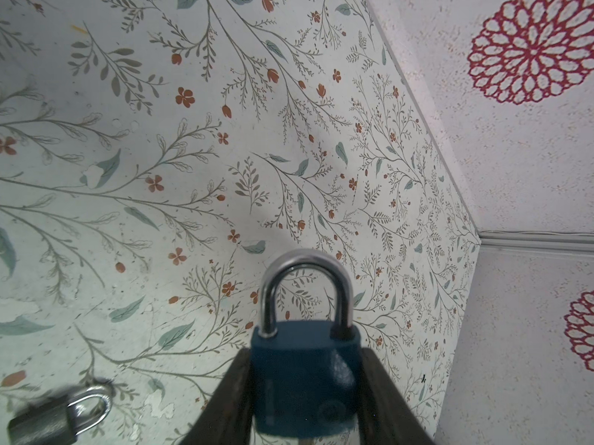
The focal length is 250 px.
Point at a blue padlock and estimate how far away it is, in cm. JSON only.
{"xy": [305, 353], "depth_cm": 8.0}
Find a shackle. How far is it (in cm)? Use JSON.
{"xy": [302, 258], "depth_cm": 8.3}
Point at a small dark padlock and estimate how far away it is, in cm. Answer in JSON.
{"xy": [48, 425], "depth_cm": 16.8}
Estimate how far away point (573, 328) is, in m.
0.526
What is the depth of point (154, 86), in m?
0.217
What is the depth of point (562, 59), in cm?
37.6
